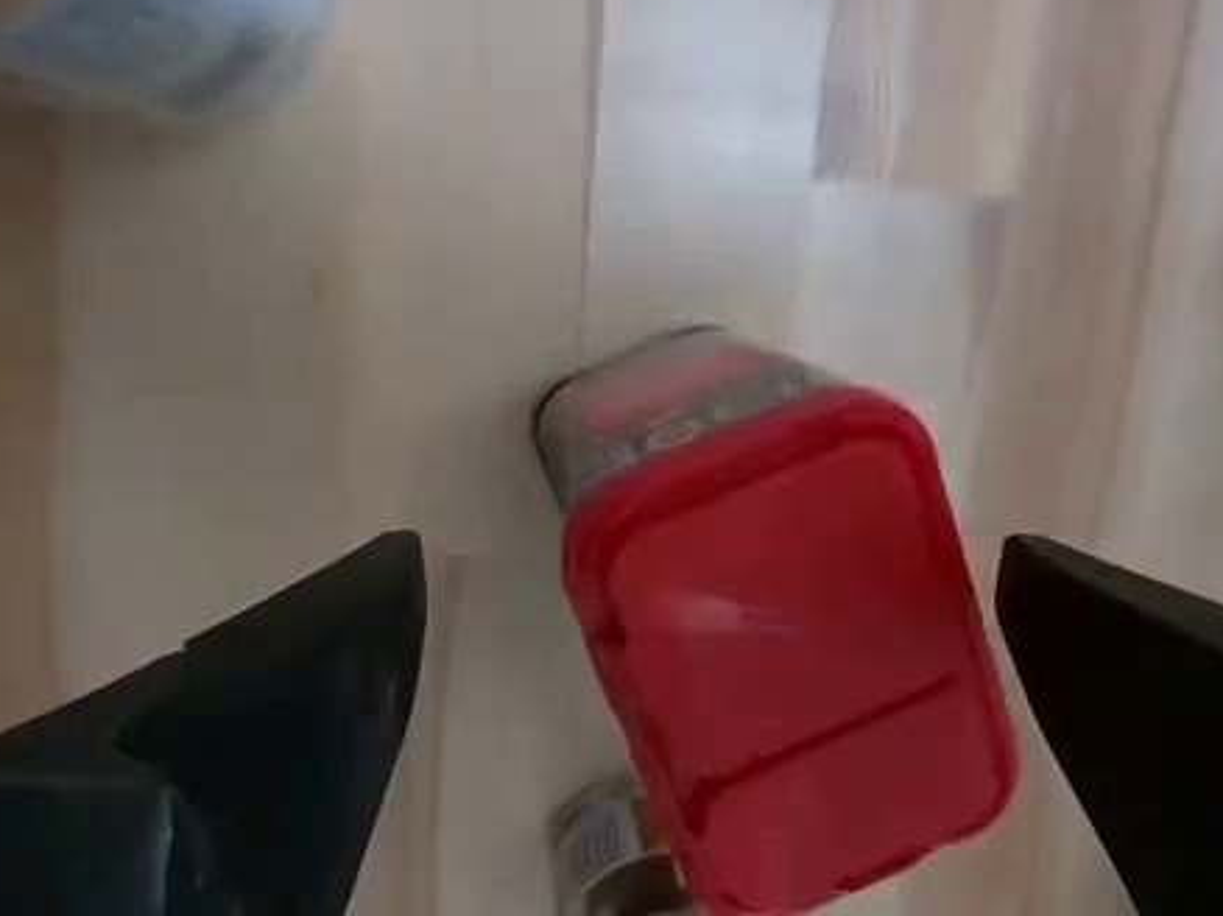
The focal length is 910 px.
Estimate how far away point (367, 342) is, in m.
0.177
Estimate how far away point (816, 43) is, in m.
0.178
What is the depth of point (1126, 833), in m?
0.084
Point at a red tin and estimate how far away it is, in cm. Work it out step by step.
Position in the image: (780, 638)
Opposite edges: (601, 675), (957, 534)
Apparent size = sqrt((957 - 601)**2 + (675 - 534)**2) = 383 px
Actual size ~ 4.7 cm
Depth = focal length * actual size / apparent size = 910 * 4.7 / 383 = 11.2 cm
